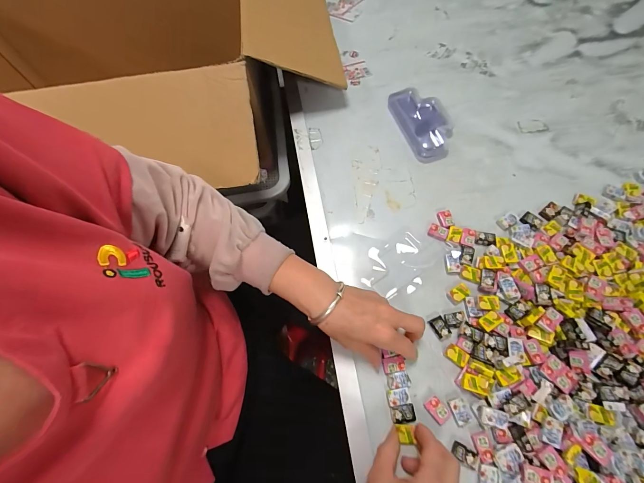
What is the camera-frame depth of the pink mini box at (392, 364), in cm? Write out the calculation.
Opposite edges: (382, 367), (405, 362)
Physical span across the line of sight ≈ 2.8 cm
Apparent span = √((405 - 382)² + (367 - 362)²) = 24 px
Focal length ≈ 300 px
Distance from the camera = focal length × physical span / apparent span = 300 × 2.8 / 24 = 35.0 cm
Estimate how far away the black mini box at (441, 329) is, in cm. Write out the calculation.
Opposite edges: (433, 318), (447, 338)
Physical span across the line of sight ≈ 3.1 cm
Apparent span = √((447 - 433)² + (338 - 318)²) = 24 px
Distance from the camera = focal length × physical span / apparent span = 300 × 3.1 / 24 = 38.8 cm
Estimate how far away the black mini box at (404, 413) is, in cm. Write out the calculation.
Opposite edges: (391, 417), (415, 412)
Physical span across the line of sight ≈ 2.8 cm
Apparent span = √((415 - 391)² + (417 - 412)²) = 25 px
Distance from the camera = focal length × physical span / apparent span = 300 × 2.8 / 25 = 33.6 cm
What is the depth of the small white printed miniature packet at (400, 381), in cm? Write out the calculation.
Opposite edges: (386, 380), (410, 380)
Physical span across the line of sight ≈ 2.8 cm
Apparent span = 410 - 386 = 24 px
Distance from the camera = focal length × physical span / apparent span = 300 × 2.8 / 24 = 35.0 cm
